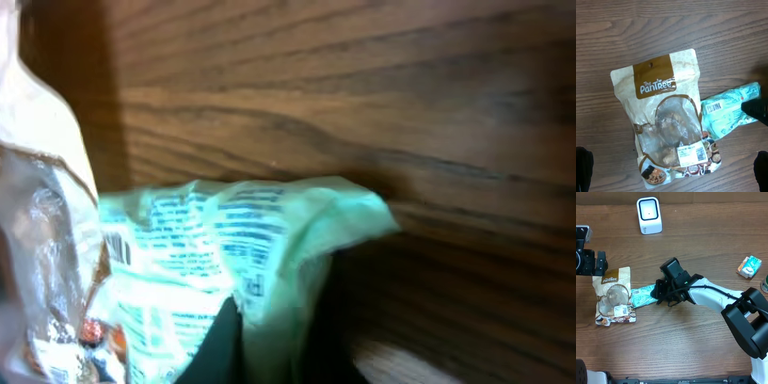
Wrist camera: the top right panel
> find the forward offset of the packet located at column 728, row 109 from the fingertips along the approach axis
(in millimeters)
Looks like 206 mm.
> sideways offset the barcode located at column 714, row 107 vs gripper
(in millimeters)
My estimate is 76 mm to the right.
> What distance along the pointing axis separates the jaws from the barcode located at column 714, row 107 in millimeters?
207 mm from the fingertips.
